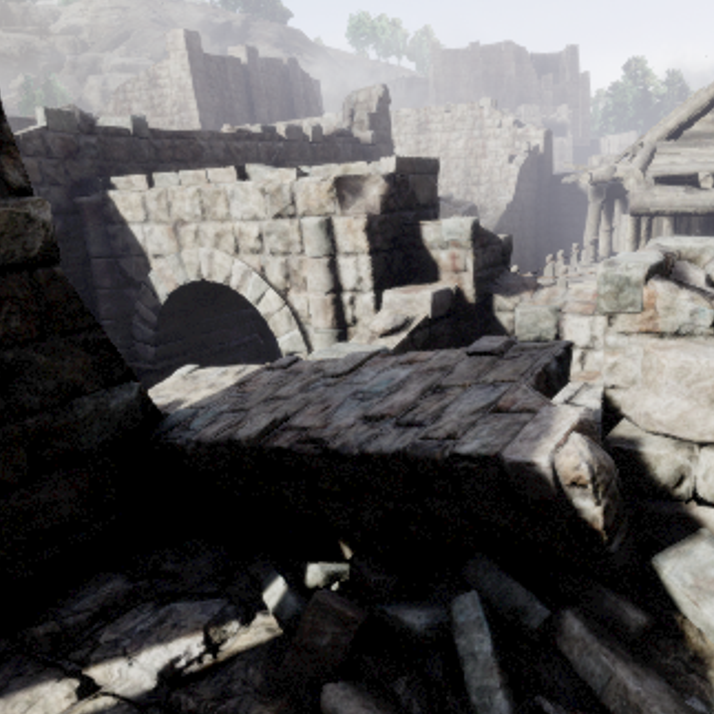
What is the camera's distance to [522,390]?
12.7 feet

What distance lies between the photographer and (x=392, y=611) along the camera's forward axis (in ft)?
12.1

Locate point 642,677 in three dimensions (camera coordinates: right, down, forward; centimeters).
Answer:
(123, 138, 278)

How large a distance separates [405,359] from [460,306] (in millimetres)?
5059

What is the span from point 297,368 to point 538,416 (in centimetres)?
302

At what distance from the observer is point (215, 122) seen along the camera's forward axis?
144 ft

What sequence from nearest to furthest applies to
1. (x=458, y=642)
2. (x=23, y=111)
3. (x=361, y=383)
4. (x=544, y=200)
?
(x=458, y=642), (x=361, y=383), (x=544, y=200), (x=23, y=111)

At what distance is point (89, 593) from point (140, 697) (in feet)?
4.69

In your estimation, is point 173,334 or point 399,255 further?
point 173,334

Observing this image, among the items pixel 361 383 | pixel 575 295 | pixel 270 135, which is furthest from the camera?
pixel 270 135

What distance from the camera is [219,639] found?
14.6 ft

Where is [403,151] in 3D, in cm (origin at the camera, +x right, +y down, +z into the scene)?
(258, -1005, 3619)

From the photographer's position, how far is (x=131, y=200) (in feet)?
39.7

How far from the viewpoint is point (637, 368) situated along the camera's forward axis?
3892 millimetres

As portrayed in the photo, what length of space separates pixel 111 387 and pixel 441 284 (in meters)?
5.45

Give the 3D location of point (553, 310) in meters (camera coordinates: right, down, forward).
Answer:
(2.74, -0.63, 9.51)

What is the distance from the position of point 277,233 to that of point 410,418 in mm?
6877

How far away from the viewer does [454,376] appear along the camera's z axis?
14.7 ft

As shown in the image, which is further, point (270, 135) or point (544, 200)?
point (544, 200)

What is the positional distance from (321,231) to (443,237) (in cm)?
166

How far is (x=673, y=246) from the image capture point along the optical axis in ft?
15.3

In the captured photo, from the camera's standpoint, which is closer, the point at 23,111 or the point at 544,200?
the point at 544,200

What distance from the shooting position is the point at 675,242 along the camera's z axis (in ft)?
15.3
